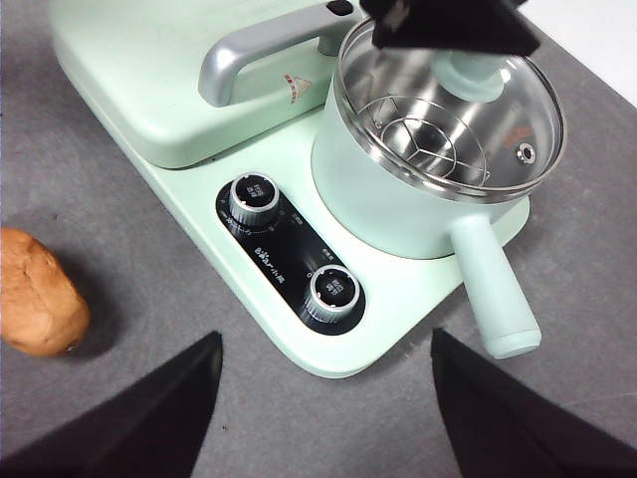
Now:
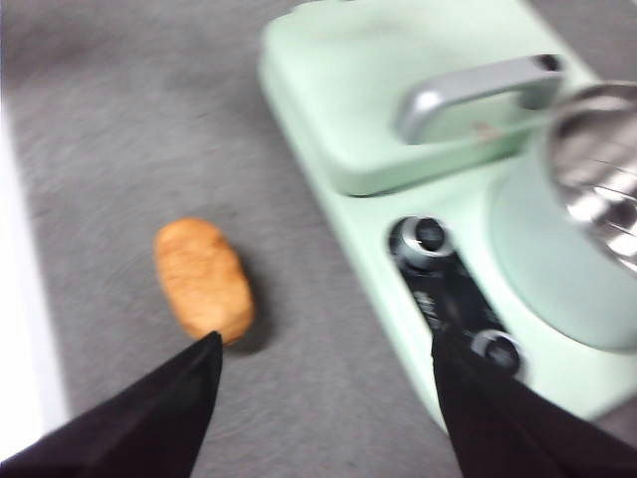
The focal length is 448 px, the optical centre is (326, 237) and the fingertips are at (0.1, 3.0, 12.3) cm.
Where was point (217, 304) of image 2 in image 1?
[41, 312]
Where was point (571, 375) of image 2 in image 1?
[405, 289]
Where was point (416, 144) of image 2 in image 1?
[228, 105]
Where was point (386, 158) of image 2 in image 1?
[199, 124]
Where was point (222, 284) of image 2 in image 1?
[43, 289]
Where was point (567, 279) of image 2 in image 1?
[380, 204]
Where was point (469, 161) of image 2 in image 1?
[290, 115]
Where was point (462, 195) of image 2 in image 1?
[288, 148]
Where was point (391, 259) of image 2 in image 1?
[224, 223]
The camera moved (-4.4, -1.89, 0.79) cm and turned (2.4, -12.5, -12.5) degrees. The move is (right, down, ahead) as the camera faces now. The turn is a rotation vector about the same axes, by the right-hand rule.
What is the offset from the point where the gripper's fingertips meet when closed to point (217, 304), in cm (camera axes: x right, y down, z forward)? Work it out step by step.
Same point in image 1: (41, 312)
Lens distortion: small
Without the rotation = (41, 312) rotated by (-2.4, 12.5, 12.5) degrees = (152, 275)
Parallax in x = 152 - 217 = -65 px
Pixels from centre = 152 - 326 = -174 px
Depth = (focal length × move right - pixels from centre × move ahead) / parallax = (448 × (-4.4) - (-174) × 0.79) / (-65) = (-1971.2 - (-137.46)) / (-65) = -1833.74 / (-65) = 28.2 cm
Right of the camera = (x - centre x) × depth / focal length = (217 - 326) × 28.2 / 448 = -6.9 cm
Down from the camera = (y - centre y) × depth / focal length = (304 - 237) × 28.2 / 448 = 4.2 cm
From the fingertips = (right, down, depth) - fingertips = (-6.9, 4.2, 28.2) - (0.1, 3.0, 12.3) = (-7.0, 1.2, 15.9) cm
Is that point where the fingertips would close? no
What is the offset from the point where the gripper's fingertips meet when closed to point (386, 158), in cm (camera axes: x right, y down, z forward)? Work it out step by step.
Same point in image 1: (199, 124)
Lens distortion: small
Without the rotation = (199, 124) rotated by (-2.4, 12.5, 12.5) degrees = (324, 133)
Parallax in x = 324 - 386 = -62 px
Pixels from centre = 324 - 326 = -2 px
Depth = (focal length × move right - pixels from centre × move ahead) / parallax = (448 × (-4.4) - (-2) × 0.79) / (-62) = (-1971.2 - (-1.58)) / (-62) = -1969.62 / (-62) = 31.8 cm
Right of the camera = (x - centre x) × depth / focal length = (386 - 326) × 31.8 / 448 = 4.3 cm
Down from the camera = (y - centre y) × depth / focal length = (158 - 237) × 31.8 / 448 = -5.6 cm
From the fingertips = (right, down, depth) - fingertips = (4.3, -5.6, 31.8) - (0.1, 3.0, 12.3) = (4.2, -8.6, 19.5) cm
Is that point where the fingertips would close? no
